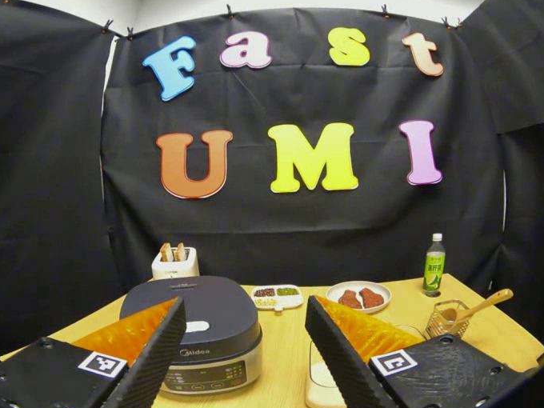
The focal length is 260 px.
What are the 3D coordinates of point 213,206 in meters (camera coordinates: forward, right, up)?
(0.951, -0.224, -0.010)

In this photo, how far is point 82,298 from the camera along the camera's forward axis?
2.445 feet

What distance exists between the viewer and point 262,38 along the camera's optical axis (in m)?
0.893

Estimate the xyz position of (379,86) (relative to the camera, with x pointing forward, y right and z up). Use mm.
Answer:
(895, 462, 550)

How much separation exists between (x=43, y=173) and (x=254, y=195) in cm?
82.5

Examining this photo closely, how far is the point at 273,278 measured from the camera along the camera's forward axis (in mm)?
972

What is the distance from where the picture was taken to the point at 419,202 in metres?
0.898

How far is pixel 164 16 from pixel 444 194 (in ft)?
5.439

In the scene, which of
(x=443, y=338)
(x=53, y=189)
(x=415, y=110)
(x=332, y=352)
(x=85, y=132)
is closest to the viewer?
(x=443, y=338)

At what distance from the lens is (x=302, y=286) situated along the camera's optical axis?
0.974 m

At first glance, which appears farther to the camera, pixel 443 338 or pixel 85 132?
pixel 85 132

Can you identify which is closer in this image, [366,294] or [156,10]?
[366,294]

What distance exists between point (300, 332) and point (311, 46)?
1175 mm

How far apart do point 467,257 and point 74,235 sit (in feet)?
5.299

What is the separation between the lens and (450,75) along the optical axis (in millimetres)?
799

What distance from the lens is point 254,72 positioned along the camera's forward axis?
0.922 meters

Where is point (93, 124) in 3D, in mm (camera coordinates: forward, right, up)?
(829, -751, 376)

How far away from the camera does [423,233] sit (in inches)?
35.55

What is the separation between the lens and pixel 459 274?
2.792ft

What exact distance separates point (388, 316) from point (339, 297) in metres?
0.176

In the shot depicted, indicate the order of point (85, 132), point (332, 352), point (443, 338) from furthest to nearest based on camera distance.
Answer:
1. point (85, 132)
2. point (332, 352)
3. point (443, 338)

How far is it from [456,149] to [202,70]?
1150 millimetres
